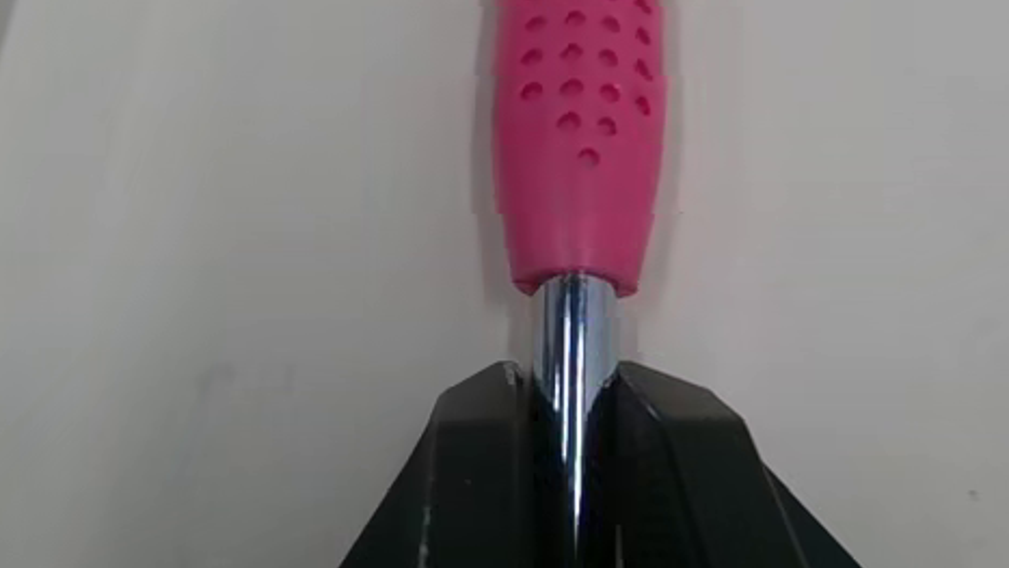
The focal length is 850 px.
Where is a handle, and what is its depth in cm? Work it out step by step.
Location: (582, 89)
Edge pixels: (500, 47), (660, 47)
Size in the image = 660 - 500 = 160 px
Physical size: about 2.0 cm
Distance from the camera = focal length * physical size / size in the image = 850 * 2.0 / 160 = 10.6 cm
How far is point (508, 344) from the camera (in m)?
0.10
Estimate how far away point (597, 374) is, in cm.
9.4
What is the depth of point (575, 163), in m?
0.10
